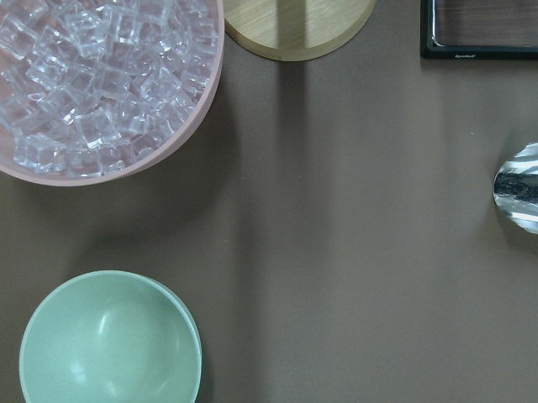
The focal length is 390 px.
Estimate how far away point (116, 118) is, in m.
0.286
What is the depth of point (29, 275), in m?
0.350
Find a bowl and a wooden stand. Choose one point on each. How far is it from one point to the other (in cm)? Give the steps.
Bowl: pixel (111, 337), depth ≈ 34.3 cm
Wooden stand: pixel (279, 29), depth ≈ 33.0 cm
Gap in the image plane ≈ 30.5 cm
Depth gap = 34.3 - 33.0 = 1.3 cm
Distance = √(gap in the image plane² + depth gap²) = √(30.5² + 1.3²) = 30.5 cm
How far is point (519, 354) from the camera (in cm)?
32.2
